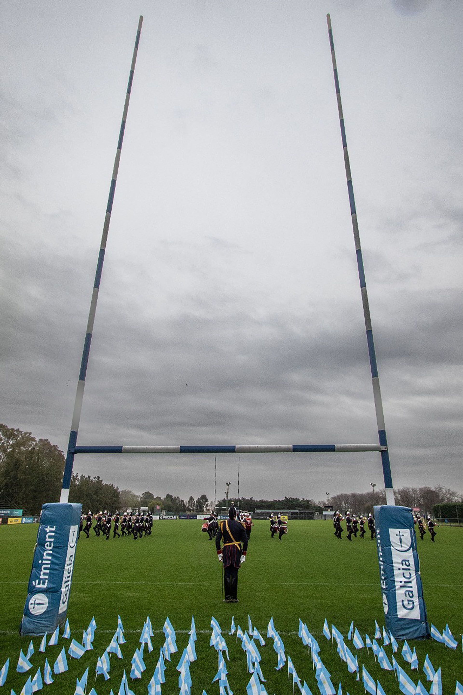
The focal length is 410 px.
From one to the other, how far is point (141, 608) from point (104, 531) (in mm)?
21333

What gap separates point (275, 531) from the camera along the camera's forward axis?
2778cm

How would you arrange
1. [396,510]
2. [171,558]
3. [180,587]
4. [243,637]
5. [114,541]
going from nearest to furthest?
[243,637] → [396,510] → [180,587] → [171,558] → [114,541]

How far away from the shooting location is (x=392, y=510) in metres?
6.95

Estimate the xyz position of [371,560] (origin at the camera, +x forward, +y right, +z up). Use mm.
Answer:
(15805, 5402, -8265)

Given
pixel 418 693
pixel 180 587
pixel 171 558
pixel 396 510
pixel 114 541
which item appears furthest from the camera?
pixel 114 541

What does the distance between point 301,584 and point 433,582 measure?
3839 millimetres

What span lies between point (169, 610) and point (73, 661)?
2714mm

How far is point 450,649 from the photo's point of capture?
5.93 metres

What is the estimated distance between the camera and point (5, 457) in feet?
196

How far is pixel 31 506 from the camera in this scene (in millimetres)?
61000

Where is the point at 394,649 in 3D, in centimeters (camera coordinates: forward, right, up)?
(581, 233, -429)

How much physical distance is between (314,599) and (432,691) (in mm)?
4732

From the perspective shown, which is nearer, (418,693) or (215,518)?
(418,693)

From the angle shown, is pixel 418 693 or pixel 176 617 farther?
pixel 176 617

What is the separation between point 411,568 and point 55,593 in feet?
19.1

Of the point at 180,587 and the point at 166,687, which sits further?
the point at 180,587

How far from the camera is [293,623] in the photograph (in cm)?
707

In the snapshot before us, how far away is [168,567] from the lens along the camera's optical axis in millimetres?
13438

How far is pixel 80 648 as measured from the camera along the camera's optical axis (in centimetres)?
571

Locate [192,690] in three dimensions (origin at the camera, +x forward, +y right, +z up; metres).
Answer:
(4.71, -0.45, -3.95)

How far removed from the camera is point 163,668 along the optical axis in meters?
4.76

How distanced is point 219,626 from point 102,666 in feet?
7.54
